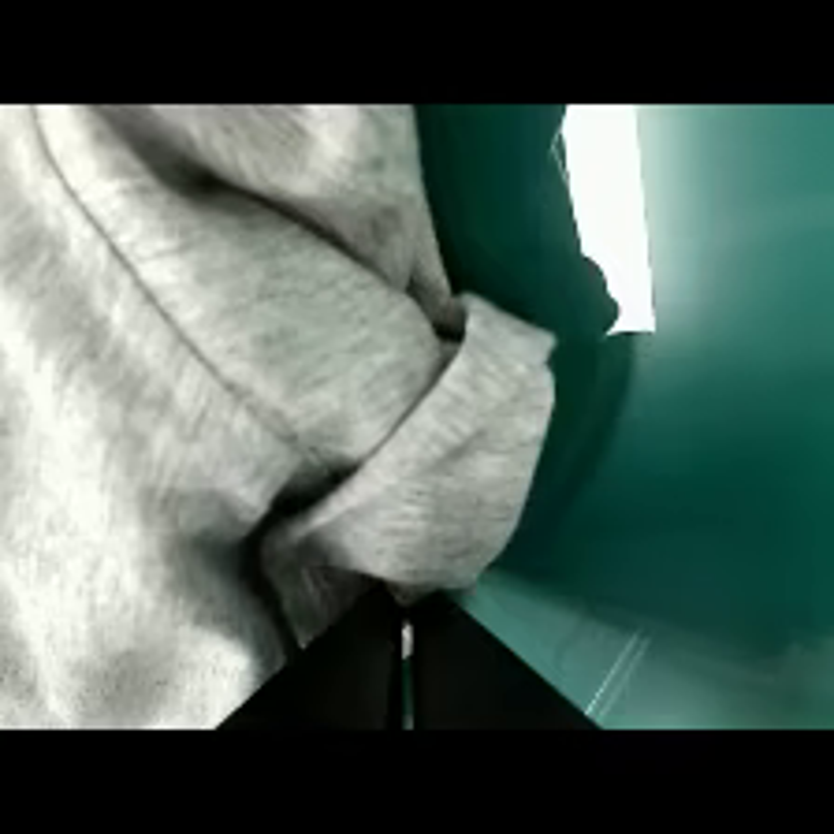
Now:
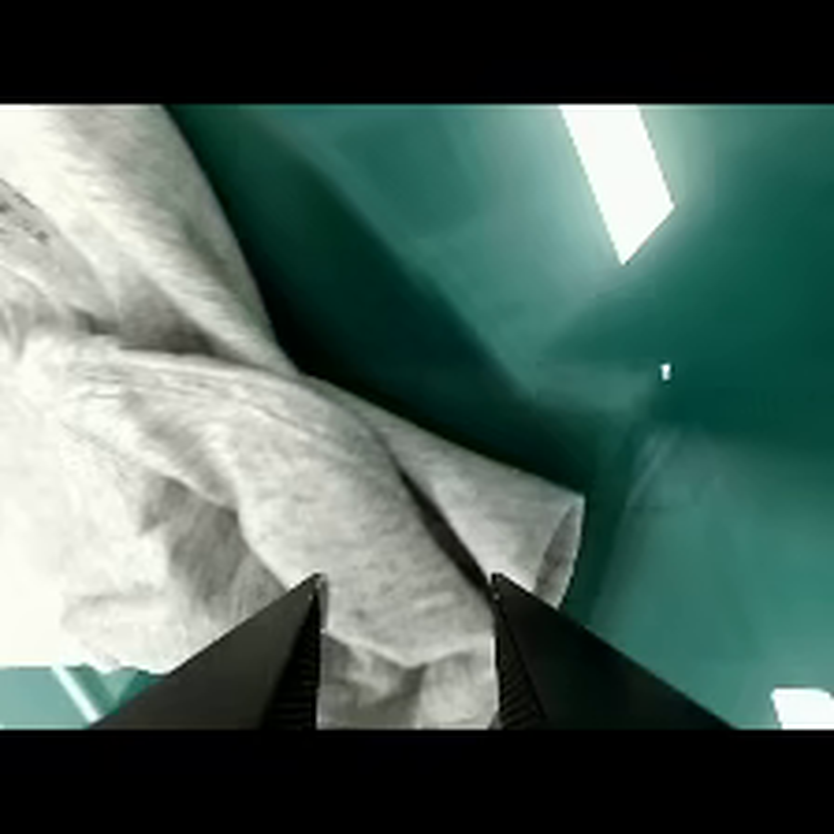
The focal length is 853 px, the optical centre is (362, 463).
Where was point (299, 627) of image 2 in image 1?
on the gripper
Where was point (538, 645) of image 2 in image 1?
on the gripper
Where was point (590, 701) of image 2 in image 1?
on the gripper
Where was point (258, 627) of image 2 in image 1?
on the gripper
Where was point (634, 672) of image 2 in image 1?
on the gripper
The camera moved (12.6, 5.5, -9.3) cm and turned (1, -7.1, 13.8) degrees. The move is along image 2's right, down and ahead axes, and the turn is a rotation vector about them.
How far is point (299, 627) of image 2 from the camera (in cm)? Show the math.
In image 1: it moves with the camera, so can't triangulate
Estimated depth ≈ 16.7 cm
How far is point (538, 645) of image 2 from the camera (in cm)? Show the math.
In image 1: it moves with the camera, so can't triangulate
Estimated depth ≈ 15.3 cm
